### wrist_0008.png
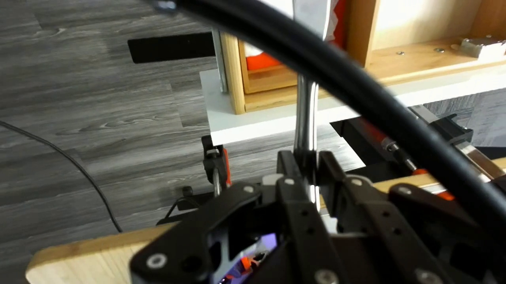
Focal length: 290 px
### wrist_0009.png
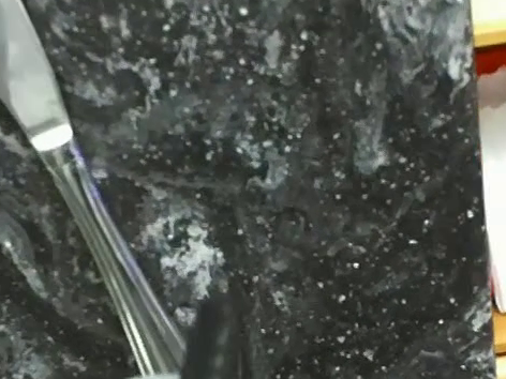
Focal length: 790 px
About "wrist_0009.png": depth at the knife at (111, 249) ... 10 in
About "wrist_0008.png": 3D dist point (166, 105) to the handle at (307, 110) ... 42 in
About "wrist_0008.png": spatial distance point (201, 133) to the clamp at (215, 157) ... 37 in
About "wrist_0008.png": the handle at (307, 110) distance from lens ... 6 in
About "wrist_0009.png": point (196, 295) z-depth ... 10 in
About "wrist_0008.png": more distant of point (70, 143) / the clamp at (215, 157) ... point (70, 143)
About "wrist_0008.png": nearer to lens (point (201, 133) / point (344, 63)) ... point (344, 63)
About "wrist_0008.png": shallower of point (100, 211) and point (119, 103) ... point (119, 103)
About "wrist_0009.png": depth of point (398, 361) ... 11 in
